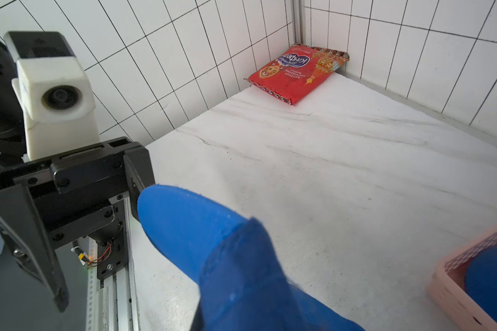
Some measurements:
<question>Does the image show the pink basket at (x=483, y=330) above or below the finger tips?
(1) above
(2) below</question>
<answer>2</answer>
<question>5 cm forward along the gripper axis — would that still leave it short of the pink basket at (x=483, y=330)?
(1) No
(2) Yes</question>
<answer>2</answer>
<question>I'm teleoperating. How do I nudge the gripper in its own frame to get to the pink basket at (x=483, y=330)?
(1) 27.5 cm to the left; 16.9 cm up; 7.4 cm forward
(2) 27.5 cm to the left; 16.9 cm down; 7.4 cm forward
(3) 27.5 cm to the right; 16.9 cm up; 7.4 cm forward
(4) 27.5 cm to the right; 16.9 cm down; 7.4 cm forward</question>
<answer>4</answer>
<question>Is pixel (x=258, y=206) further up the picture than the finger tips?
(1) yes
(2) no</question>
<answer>1</answer>
